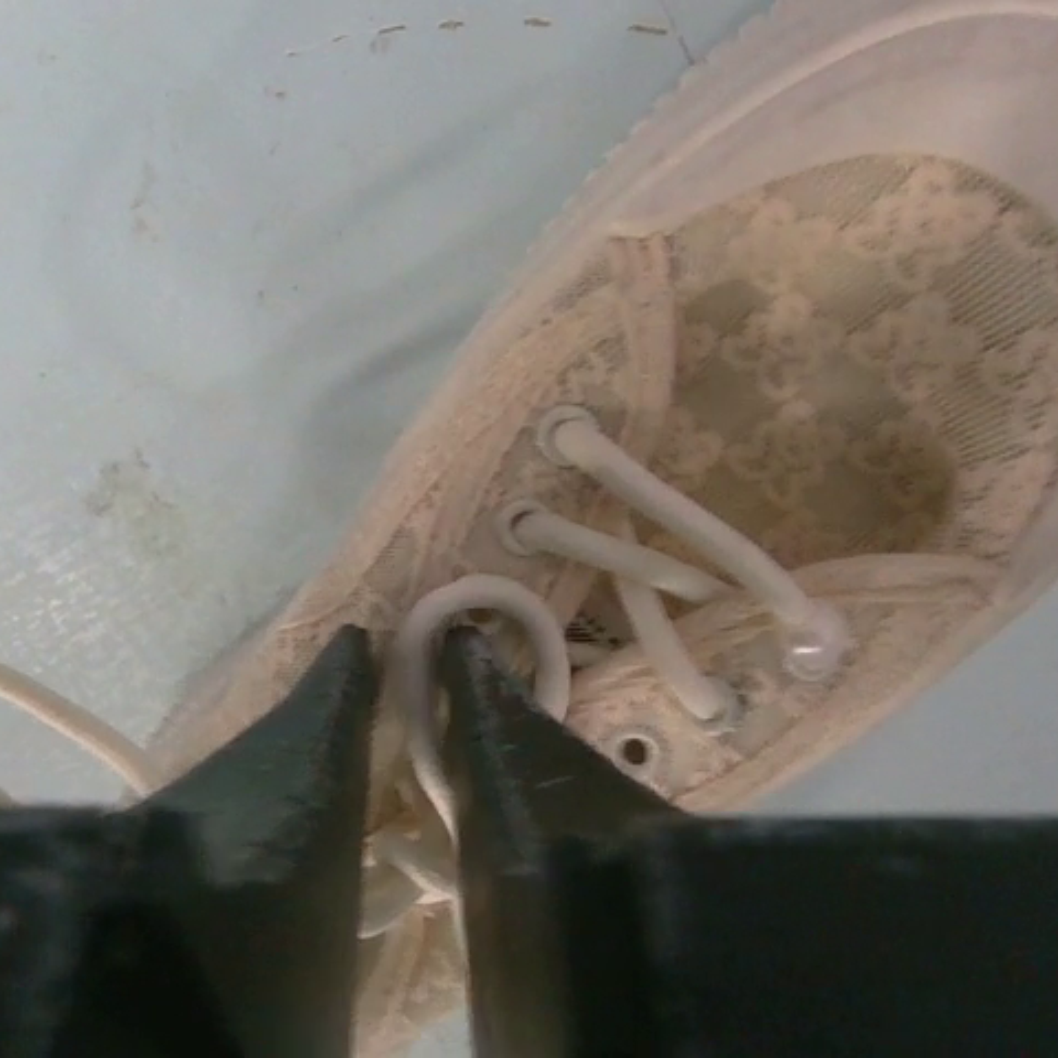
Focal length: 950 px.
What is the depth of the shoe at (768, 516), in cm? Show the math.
Actual size ≈ 8.7 cm
Endpoints: (521, 269), (933, 681)
Apparent size = √((933 - 521)² + (681 - 269)²) = 583 px
Depth = focal length × actual size / apparent size = 950 × 8.7 / 583 = 14.2 cm
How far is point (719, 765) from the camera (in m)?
0.145
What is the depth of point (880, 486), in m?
0.136
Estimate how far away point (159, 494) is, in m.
0.217
